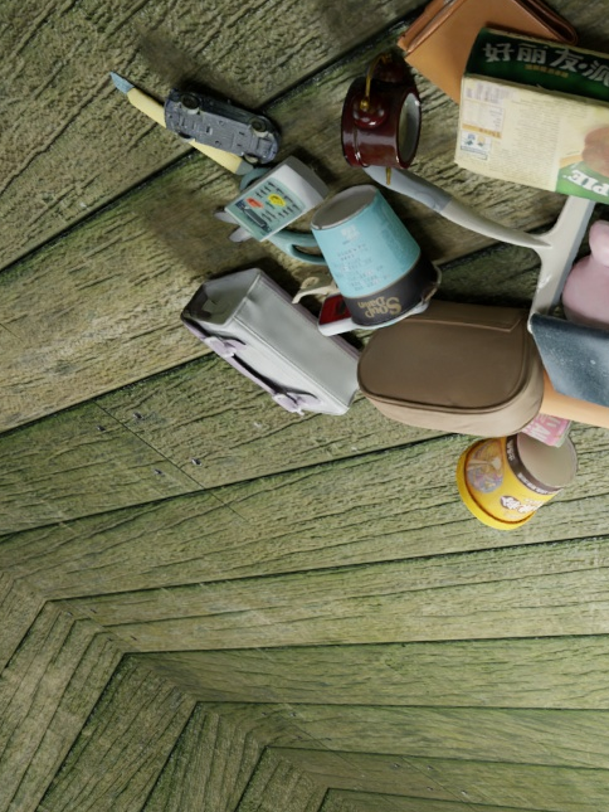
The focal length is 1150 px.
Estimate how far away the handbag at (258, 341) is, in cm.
140.9
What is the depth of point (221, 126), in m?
1.153
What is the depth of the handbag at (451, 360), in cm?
126.0
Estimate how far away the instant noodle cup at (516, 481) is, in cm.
141.5
